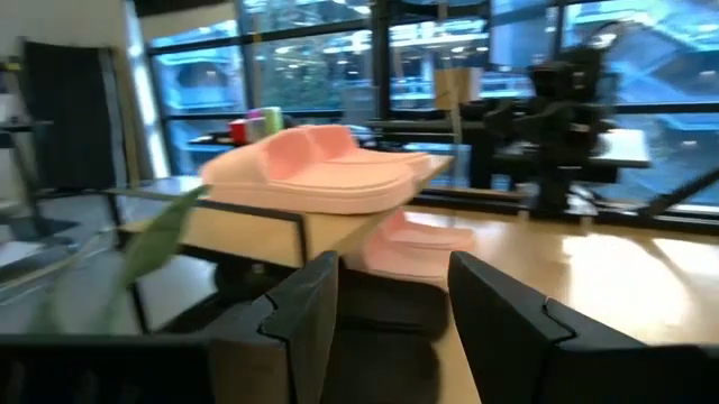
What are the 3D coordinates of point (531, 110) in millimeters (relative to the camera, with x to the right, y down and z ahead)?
(266, -150, 568)

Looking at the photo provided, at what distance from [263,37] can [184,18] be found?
922 mm

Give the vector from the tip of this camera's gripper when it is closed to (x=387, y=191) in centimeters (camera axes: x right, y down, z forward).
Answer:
(1.2, -3.2, 21.4)

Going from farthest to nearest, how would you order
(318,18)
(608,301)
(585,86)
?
(318,18)
(585,86)
(608,301)

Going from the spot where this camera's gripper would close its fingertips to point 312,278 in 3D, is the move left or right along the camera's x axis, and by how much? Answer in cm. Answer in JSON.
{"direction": "left", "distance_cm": 2.2}

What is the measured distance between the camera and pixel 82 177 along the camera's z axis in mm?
3529

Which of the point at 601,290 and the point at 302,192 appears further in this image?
the point at 601,290

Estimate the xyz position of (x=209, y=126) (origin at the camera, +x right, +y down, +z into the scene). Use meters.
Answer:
(-1.757, -0.915, 4.163)

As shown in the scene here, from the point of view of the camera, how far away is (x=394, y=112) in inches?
51.01

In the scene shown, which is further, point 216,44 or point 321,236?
point 216,44

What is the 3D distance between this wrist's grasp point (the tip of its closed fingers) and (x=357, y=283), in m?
0.345

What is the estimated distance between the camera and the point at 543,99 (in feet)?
1.861

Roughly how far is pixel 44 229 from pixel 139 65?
2.043 m

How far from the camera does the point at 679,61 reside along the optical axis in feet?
8.695

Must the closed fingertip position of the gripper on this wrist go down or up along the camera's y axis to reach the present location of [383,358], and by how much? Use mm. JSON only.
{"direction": "down", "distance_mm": 126}

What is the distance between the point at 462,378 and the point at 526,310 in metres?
0.298

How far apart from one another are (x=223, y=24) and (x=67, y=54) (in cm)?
146.0

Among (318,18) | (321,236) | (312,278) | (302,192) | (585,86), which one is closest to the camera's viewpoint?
(312,278)

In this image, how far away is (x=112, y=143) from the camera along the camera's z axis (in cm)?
374.1

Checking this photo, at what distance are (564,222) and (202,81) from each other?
425.0 centimetres

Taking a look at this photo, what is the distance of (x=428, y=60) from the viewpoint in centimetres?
283.4

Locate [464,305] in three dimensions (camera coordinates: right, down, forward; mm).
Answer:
(26, 25, 92)

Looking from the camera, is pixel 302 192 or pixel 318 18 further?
pixel 318 18

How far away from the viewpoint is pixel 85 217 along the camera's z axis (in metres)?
3.315

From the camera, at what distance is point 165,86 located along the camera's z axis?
4204mm

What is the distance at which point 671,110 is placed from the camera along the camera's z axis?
2728 mm

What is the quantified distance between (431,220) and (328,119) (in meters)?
3.181
